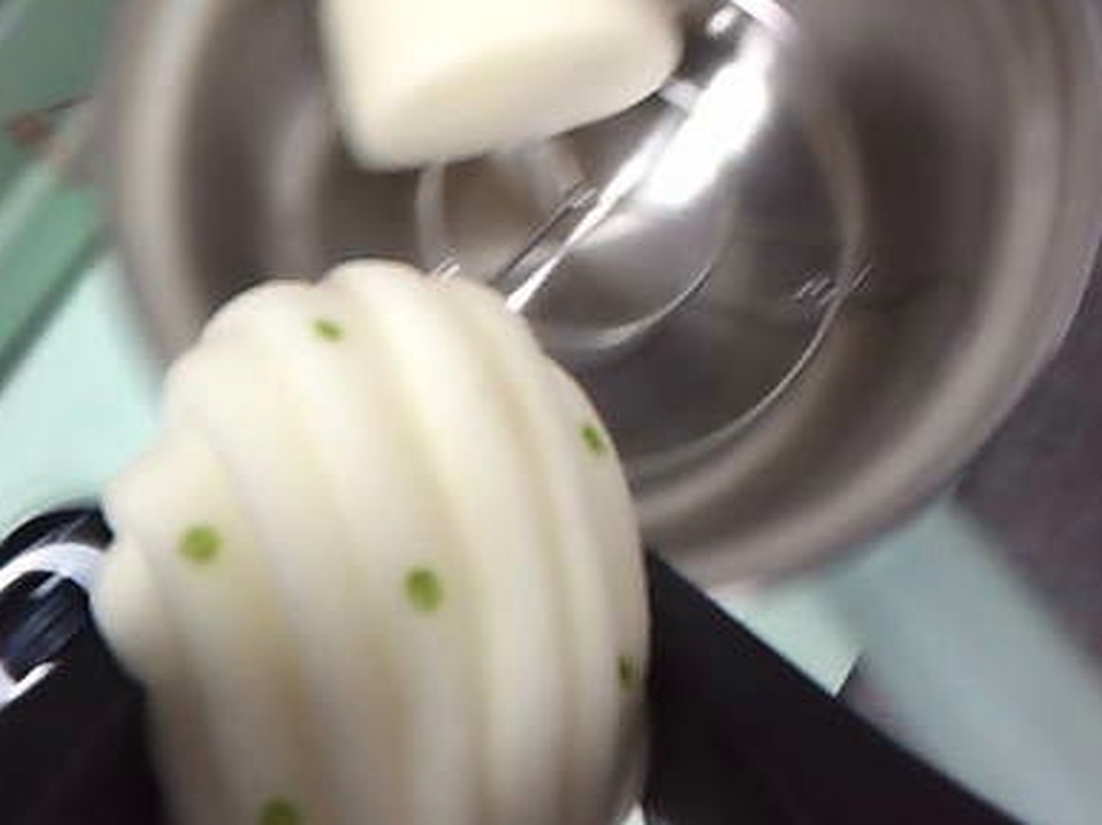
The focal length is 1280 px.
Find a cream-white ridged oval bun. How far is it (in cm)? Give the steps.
Position in the image: (369, 598)
Endpoints: (98, 619), (646, 619)
Size in pixels = 646 − 98 = 548 px
Actual size ≈ 4.2 cm
Depth = focal length × actual size / size in pixels = 1280 × 4.2 / 548 = 9.8 cm
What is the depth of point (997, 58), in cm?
20.5
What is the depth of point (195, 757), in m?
0.09
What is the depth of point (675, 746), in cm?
10.0
